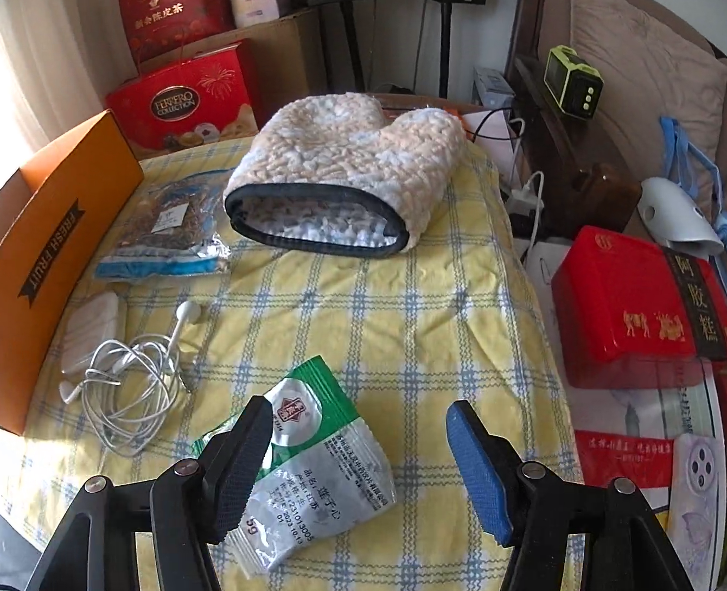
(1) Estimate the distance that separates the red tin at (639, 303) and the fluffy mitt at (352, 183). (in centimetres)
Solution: About 22.1 centimetres.
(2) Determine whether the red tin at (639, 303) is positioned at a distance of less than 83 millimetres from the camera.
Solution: no
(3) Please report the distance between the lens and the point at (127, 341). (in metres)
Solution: I'd estimate 0.179 metres.
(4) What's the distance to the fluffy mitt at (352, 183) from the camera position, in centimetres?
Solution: 17.4 centimetres, roughly.
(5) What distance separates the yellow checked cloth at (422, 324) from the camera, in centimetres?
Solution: Maybe 17.5 centimetres.
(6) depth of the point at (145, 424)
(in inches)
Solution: Roughly 5.7 inches.
